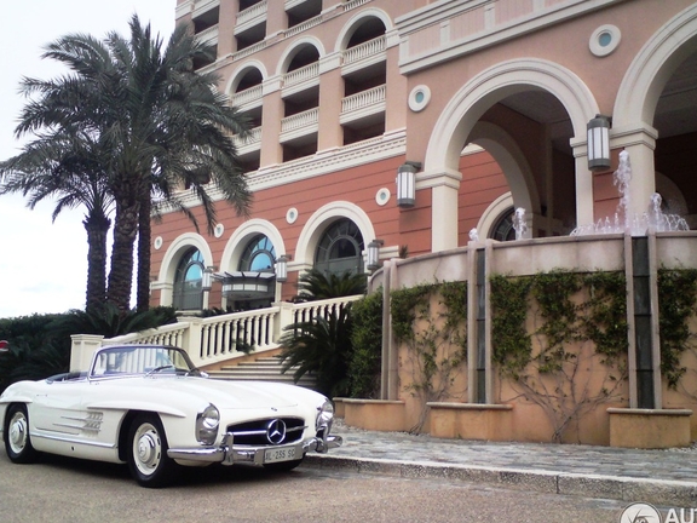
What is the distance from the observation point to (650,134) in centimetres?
1197

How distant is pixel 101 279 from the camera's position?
2011 centimetres

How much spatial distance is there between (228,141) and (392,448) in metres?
13.2

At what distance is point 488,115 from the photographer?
15694mm

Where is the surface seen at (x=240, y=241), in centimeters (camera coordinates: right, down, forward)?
(-409, -75, 2812)

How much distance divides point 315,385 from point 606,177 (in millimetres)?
6012

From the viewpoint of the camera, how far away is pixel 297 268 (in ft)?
83.2

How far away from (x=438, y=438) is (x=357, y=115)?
16.8 meters

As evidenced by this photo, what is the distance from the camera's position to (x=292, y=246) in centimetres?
2588

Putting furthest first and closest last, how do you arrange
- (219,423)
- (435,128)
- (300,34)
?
(300,34)
(435,128)
(219,423)

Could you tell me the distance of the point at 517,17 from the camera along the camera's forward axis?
13492 millimetres

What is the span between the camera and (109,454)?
6.35 metres

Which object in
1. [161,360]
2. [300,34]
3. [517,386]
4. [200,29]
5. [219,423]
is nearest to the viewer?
[219,423]

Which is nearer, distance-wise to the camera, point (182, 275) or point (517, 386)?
point (517, 386)

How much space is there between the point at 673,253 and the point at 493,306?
2191 mm

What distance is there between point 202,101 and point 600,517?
15.7 meters

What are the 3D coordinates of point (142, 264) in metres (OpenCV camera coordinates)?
(-5.57, 0.08, 20.07)

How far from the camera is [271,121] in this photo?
91.1ft

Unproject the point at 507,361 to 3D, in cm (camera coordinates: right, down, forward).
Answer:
(197, 123, 921)

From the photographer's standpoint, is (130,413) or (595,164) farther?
(595,164)

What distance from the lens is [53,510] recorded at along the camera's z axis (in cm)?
517

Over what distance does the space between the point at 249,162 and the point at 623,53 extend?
19.8 m

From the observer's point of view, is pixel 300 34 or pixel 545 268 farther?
pixel 300 34
